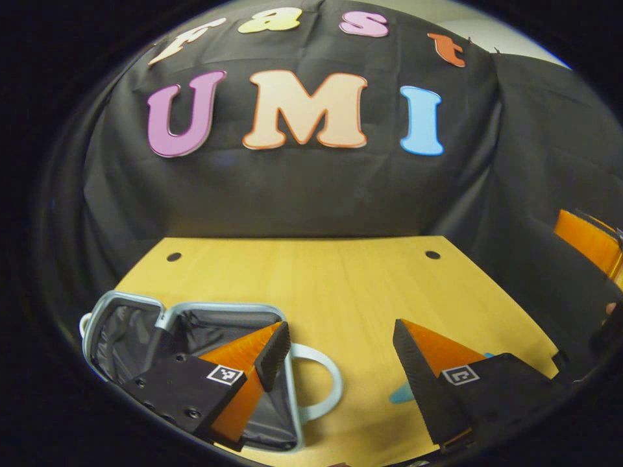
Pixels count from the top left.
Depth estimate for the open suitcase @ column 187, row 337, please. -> The depth is 28.9 centimeters.
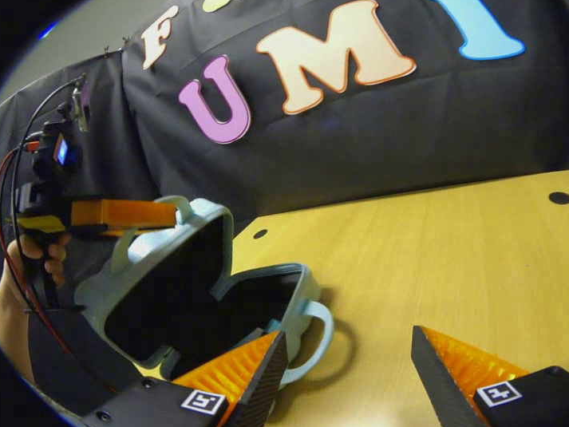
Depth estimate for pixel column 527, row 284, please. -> The depth is 22.9 centimeters.
